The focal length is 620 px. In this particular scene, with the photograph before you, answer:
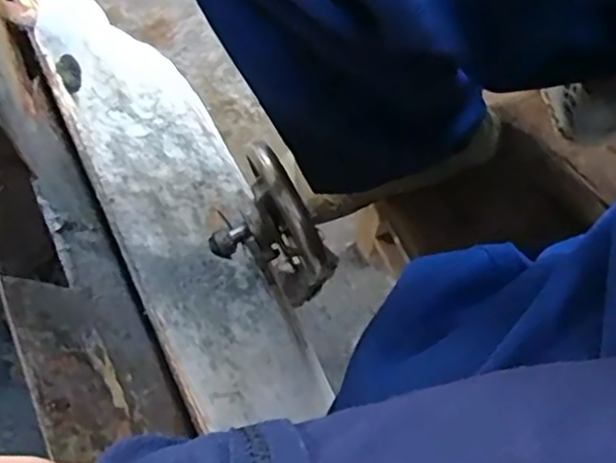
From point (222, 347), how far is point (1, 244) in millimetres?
168

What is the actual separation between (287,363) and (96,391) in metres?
0.208

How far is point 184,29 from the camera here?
1245 mm

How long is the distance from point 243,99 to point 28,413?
34.82 inches

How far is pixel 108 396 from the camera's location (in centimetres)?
26.9

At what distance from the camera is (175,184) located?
43.6 centimetres

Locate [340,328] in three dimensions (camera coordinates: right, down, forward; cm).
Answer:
(5.8, 17.3, 111.9)

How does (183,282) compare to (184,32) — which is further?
(184,32)

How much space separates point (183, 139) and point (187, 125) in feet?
0.071

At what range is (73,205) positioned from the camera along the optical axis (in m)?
0.335

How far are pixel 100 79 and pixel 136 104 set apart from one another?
0.126 feet

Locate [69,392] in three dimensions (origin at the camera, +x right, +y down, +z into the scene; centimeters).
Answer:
(-9.2, 6.2, 24.2)

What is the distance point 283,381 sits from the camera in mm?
435

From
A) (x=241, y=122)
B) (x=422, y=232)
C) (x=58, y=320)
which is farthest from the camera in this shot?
(x=241, y=122)

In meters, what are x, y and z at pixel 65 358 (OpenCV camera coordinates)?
(-0.097, 0.051, 0.249)

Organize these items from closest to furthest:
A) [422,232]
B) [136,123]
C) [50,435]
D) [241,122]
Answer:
[50,435]
[136,123]
[422,232]
[241,122]

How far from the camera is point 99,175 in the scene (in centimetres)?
35.8

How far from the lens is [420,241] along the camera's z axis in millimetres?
695

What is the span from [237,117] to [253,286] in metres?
0.795

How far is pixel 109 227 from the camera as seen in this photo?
35.4 cm

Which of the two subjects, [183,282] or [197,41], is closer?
[183,282]

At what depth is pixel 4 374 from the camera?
401 mm
